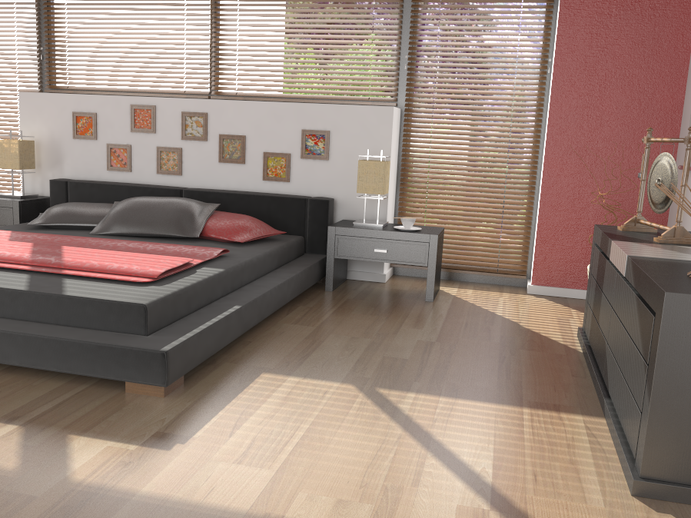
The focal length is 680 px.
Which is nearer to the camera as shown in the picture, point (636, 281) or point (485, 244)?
point (636, 281)

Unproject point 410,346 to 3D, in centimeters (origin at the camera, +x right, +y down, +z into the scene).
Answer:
(31, 43, 330)

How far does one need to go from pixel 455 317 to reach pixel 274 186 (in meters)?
1.70

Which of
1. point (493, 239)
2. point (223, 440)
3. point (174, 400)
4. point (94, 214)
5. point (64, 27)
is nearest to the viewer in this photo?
point (223, 440)

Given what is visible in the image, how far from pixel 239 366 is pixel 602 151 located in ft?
9.24

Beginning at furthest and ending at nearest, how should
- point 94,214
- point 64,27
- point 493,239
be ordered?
point 64,27
point 493,239
point 94,214

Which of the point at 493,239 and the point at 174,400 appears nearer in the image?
the point at 174,400

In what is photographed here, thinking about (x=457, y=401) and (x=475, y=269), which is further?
(x=475, y=269)

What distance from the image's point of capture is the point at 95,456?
2052 mm

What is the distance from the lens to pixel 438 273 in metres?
4.43

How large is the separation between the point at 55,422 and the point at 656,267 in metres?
2.07

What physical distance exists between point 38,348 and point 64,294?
0.24 m

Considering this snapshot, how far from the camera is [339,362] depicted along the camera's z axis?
3.02 m

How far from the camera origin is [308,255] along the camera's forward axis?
4595 millimetres

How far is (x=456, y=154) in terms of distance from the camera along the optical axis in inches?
188

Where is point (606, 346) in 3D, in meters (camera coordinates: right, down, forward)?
(1.07, 0.36, 2.78)

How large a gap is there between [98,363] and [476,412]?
4.66 ft

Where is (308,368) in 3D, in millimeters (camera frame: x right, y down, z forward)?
(-158, 470, 2921)

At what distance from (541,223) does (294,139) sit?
1780 millimetres

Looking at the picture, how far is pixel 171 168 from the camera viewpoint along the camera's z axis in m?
5.00

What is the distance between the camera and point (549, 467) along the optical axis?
2126 mm

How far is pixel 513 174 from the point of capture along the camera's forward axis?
4.77 metres

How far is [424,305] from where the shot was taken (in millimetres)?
4150
